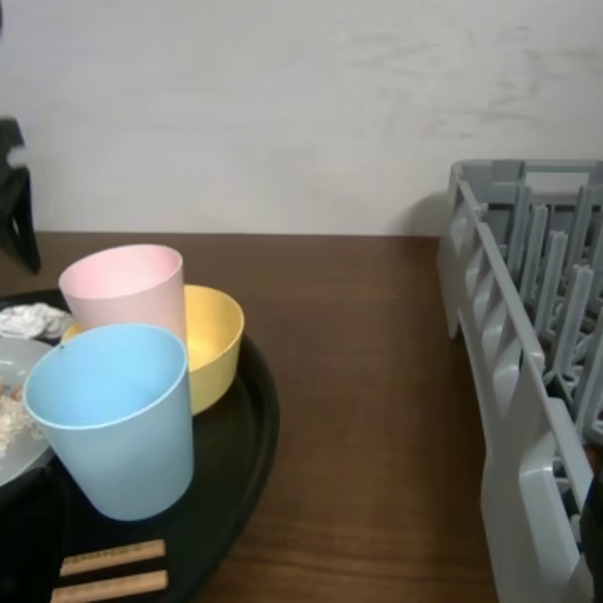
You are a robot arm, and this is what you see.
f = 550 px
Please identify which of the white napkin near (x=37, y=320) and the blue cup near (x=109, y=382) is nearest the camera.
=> The blue cup.
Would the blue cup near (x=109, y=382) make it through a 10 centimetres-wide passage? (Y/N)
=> Y.
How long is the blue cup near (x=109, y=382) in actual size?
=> 10.0 centimetres.
